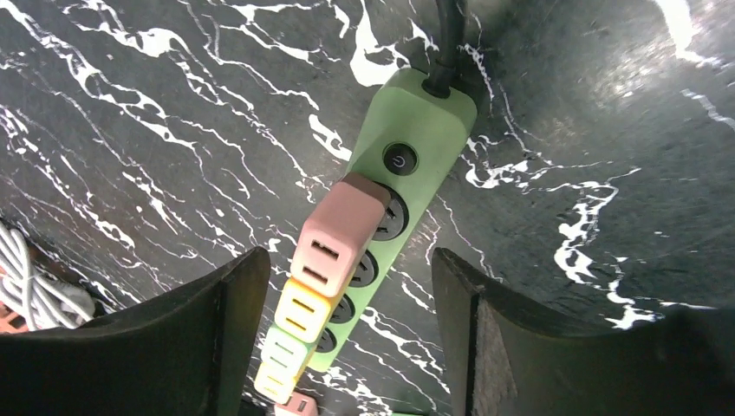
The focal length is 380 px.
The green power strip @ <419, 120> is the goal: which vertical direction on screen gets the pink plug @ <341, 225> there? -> Up.
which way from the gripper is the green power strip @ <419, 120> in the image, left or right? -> Right.
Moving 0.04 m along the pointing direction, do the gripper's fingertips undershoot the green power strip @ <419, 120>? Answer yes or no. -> Yes.
